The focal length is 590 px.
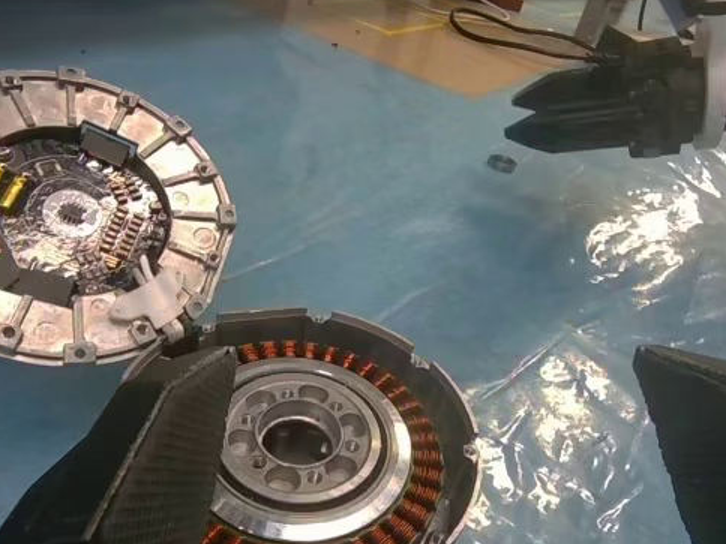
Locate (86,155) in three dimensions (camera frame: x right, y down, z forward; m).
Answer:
(-0.086, -0.037, 0.189)

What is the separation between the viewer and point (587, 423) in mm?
231

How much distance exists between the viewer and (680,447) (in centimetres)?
8.7

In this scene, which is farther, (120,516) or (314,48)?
(314,48)

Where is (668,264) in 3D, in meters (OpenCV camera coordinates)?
(0.185, -0.004, 0.359)

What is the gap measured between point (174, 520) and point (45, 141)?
0.149 meters

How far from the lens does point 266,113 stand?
1.421ft

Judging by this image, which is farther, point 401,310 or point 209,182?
point 401,310

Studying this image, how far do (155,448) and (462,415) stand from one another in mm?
115

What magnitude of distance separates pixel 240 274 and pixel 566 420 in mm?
152

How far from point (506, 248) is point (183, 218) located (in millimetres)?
206

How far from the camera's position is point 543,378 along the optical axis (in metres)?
0.247

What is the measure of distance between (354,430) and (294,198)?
0.199 meters

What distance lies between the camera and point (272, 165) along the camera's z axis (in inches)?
14.40

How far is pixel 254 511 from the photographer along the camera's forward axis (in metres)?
0.134

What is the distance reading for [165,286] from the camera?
175mm

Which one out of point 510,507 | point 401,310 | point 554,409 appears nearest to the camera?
point 510,507

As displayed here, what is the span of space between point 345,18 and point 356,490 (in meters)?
0.692

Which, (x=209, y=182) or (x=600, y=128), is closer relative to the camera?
(x=209, y=182)

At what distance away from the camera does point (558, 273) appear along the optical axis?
0.328m

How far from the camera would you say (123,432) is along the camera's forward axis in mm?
68

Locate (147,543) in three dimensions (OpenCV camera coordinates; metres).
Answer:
(-0.024, 0.031, 0.066)

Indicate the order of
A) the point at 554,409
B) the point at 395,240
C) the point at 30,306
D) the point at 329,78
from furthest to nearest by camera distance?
the point at 329,78, the point at 395,240, the point at 554,409, the point at 30,306
